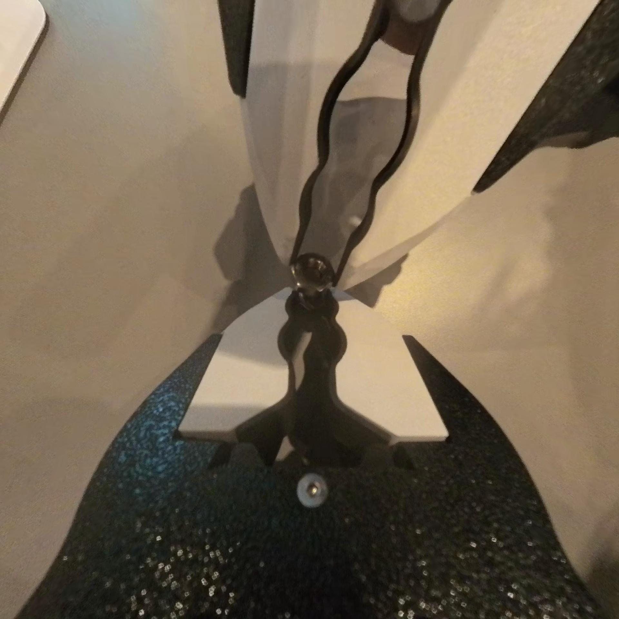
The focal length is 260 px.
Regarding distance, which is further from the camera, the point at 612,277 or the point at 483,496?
the point at 612,277

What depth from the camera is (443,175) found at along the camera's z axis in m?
0.071

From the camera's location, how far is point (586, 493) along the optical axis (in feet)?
0.413

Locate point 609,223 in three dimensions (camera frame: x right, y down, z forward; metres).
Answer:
(0.179, -0.051, 0.155)

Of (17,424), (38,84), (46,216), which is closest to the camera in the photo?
(17,424)

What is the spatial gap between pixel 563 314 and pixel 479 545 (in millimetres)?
156

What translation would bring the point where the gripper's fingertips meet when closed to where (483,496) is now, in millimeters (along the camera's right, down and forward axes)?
(35, 47, -92)

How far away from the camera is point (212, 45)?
0.609 feet

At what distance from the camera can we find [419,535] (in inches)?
1.74

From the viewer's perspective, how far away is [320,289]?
4.20 inches

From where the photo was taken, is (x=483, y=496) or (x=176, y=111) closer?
(x=483, y=496)

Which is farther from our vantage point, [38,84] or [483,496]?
[38,84]

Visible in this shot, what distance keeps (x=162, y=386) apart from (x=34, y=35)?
0.286 metres

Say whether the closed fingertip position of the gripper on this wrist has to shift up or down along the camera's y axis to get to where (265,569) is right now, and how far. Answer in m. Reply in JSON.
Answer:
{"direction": "down", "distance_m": 0.050}

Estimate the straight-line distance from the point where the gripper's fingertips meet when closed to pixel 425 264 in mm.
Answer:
70

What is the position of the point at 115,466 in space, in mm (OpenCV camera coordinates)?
(-42, 34, 57)

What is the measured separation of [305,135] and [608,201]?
20.2 cm

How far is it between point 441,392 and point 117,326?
162 mm

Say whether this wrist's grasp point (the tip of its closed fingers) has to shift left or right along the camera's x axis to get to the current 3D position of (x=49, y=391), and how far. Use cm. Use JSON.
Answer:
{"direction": "left", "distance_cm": 13.9}

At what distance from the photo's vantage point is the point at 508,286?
5.83 inches

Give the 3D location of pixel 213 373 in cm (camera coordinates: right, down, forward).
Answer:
(-2.9, 1.9, 7.9)

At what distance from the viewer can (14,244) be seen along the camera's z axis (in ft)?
0.511

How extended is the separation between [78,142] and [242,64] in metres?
0.176

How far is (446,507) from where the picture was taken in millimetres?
47

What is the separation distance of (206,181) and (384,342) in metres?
0.149

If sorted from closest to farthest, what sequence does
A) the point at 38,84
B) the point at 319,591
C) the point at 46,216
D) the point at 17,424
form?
1. the point at 319,591
2. the point at 17,424
3. the point at 46,216
4. the point at 38,84

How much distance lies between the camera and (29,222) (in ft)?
0.521
